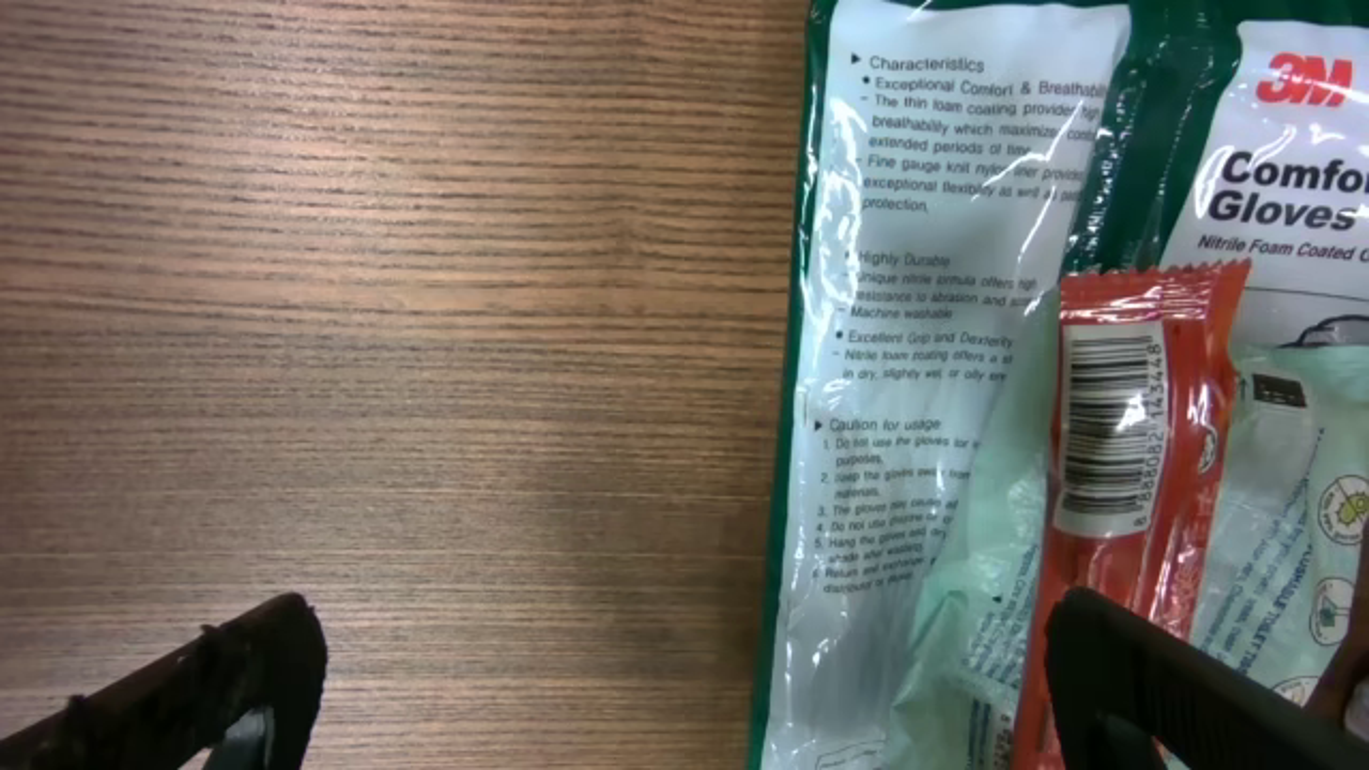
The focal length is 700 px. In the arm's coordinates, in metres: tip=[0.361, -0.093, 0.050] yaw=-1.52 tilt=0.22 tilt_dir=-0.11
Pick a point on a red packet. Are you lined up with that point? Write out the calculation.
Red packet: pixel (1147, 375)
Going straight down, the gripper lands at: (672, 472)
Offset right in the image: about 0.068 m
Offset up in the image: about 0.034 m
Image right, in the arm's axes = (cos(yaw), sin(yaw)) = (cos(-1.52), sin(-1.52)) = (0.051, -0.999)
Image up, in the arm's axes = (-sin(yaw), cos(yaw)) = (0.999, 0.051)
Move = offset right * image right + offset up * image up = 0.068 * (0.051, -0.999) + 0.034 * (0.999, 0.051) = (0.037, -0.066) m
Target = tip + move = (0.361, -0.093) + (0.037, -0.066) = (0.398, -0.159) m
Distance to move = sqrt(0.037^2 + (-0.066)^2) = 0.076 m
Lined up (within 0.02 m)? 0.076 >= 0.02, so no
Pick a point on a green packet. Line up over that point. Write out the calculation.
Green packet: pixel (1271, 619)
Going straight down, the gripper lands at: (672, 472)
Offset right in the image: about 0.109 m
Offset up in the image: about -0.016 m
Image right, in the arm's axes = (cos(yaw), sin(yaw)) = (cos(-1.52), sin(-1.52)) = (0.051, -0.999)
Image up, in the arm's axes = (-sin(yaw), cos(yaw)) = (0.999, 0.051)
Move = offset right * image right + offset up * image up = 0.109 * (0.051, -0.999) + (-0.016) * (0.999, 0.051) = (-0.010, -0.110) m
Target = tip + move = (0.361, -0.093) + (-0.010, -0.110) = (0.351, -0.203) m
Distance to move = sqrt((-0.010)^2 + (-0.110)^2) = 0.110 m
Lined up before the move (within 0.02 m)? 0.110 >= 0.02, so no
